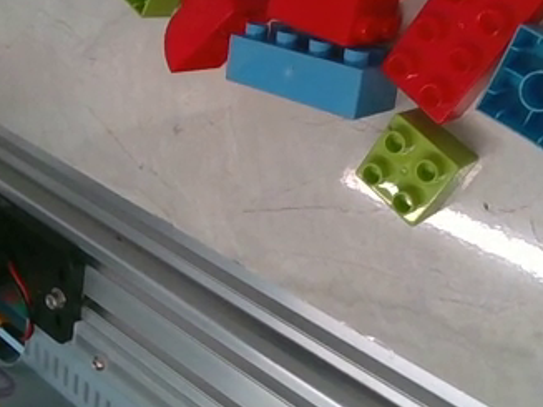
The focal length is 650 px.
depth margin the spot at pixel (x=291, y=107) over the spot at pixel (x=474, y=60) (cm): 7.8
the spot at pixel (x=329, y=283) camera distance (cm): 30.1
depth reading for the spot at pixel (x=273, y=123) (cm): 29.9
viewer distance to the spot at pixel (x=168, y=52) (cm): 28.6
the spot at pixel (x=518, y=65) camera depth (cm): 21.0
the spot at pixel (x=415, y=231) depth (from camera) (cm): 26.7
